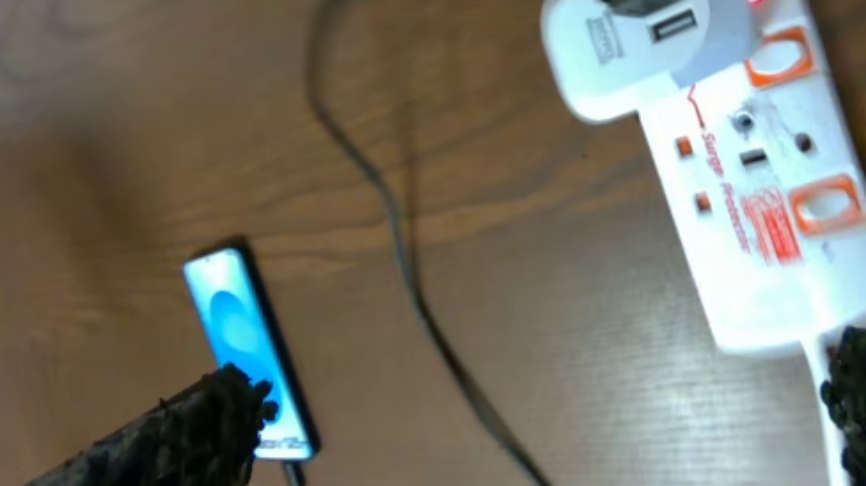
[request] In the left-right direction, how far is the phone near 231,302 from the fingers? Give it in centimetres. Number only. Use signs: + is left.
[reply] 20.3
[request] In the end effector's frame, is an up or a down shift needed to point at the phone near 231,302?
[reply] down
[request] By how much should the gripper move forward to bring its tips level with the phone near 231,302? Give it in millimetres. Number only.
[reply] 257
